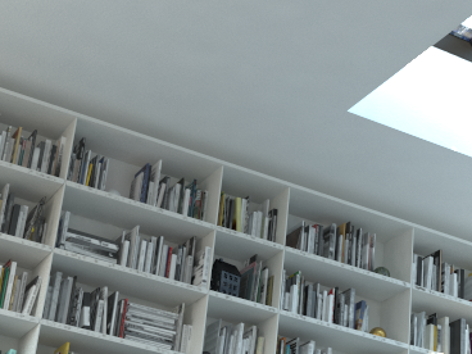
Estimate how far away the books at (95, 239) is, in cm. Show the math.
Endpoints: (66, 234), (119, 247)
Actual span: about 28.2 cm
Span in pixels = sqrt((119 - 66)^2 + (247 - 234)^2) = 55 px
Focal length: about 1140 px
Distance from the camera = focal length * actual span / span in pixels = 1140 * 28.2 / 55 = 584.5 cm
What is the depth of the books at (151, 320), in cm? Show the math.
Endpoints: (125, 318), (177, 319)
Actual span: about 26.5 cm
Span in pixels = sqrt((177 - 125)^2 + (319 - 318)^2) = 52 px
Distance from the camera = focal length * actual span / span in pixels = 1140 * 26.5 / 52 = 581.0 cm
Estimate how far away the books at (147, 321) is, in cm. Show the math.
Endpoints: (126, 319), (175, 328)
Actual span: about 25.9 cm
Span in pixels = sqrt((175 - 126)^2 + (328 - 319)^2) = 50 px
Distance from the camera = focal length * actual span / span in pixels = 1140 * 25.9 / 50 = 590.5 cm
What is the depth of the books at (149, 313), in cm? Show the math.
Endpoints: (127, 310), (178, 316)
Actual span: about 26.5 cm
Span in pixels = sqrt((178 - 127)^2 + (316 - 310)^2) = 51 px
Distance from the camera = focal length * actual span / span in pixels = 1140 * 26.5 / 51 = 592.4 cm
